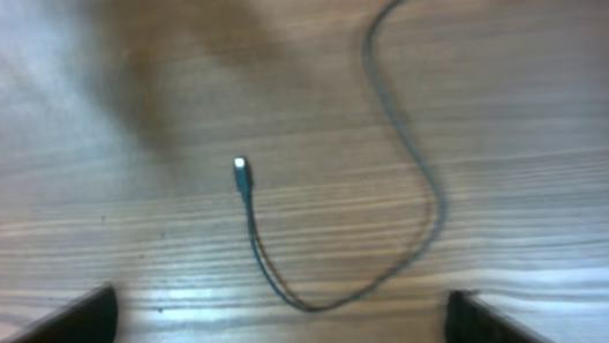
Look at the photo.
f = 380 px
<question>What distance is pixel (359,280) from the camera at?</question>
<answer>13.9 inches</answer>
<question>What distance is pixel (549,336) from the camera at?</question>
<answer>13.9 inches</answer>
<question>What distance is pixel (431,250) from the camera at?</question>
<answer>13.5 inches</answer>
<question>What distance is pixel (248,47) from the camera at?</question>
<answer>12.5 inches</answer>
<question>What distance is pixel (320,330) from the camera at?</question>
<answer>14.4 inches</answer>
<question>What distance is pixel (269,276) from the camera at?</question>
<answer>14.1 inches</answer>
